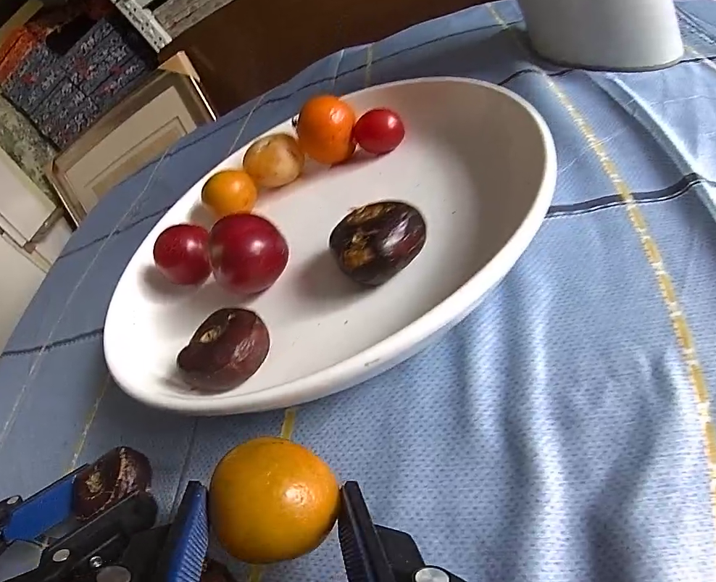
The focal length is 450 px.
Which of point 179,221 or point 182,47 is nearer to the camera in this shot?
point 179,221

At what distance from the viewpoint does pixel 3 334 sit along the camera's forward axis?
40.17 inches

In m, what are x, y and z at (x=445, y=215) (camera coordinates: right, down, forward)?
(0.042, -0.037, 0.210)

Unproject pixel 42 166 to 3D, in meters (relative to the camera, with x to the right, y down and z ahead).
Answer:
(-1.062, -0.504, 1.247)

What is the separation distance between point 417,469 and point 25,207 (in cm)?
154.8

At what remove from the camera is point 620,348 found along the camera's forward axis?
0.135 metres

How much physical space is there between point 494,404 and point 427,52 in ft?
1.290

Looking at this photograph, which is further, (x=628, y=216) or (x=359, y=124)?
(x=359, y=124)

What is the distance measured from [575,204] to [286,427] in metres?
0.165

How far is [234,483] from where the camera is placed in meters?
0.102

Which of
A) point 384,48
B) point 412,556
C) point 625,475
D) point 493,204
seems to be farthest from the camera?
point 384,48

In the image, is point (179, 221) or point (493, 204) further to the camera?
point (179, 221)

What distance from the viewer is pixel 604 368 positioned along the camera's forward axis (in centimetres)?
13.3

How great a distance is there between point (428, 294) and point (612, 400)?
0.269ft

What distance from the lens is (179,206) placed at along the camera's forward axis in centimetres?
30.5

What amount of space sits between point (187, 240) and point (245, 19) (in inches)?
39.46

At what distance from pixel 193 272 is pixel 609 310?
213 mm

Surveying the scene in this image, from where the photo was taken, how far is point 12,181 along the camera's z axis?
3.700 ft

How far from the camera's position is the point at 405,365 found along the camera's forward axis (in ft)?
0.552

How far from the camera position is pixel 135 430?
0.209 metres

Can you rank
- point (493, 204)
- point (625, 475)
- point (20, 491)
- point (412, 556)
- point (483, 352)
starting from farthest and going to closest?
point (20, 491) → point (493, 204) → point (483, 352) → point (625, 475) → point (412, 556)

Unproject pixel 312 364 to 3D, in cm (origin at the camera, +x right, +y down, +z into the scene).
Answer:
(-1.8, 2.9, 17.4)

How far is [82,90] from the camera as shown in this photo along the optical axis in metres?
1.144
